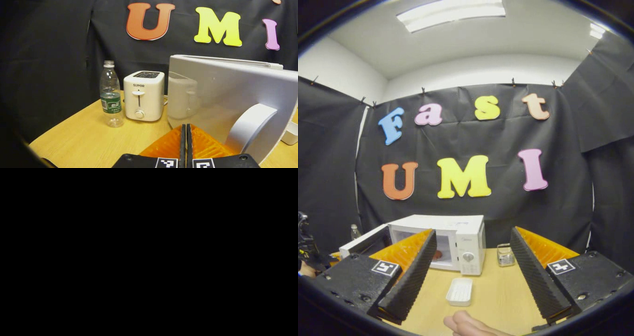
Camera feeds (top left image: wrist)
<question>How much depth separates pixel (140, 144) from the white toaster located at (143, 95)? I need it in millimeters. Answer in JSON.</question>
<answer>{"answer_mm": 87}</answer>
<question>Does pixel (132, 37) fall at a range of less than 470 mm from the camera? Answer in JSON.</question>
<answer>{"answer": false}</answer>
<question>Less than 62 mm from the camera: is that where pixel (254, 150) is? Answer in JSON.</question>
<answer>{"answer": false}</answer>
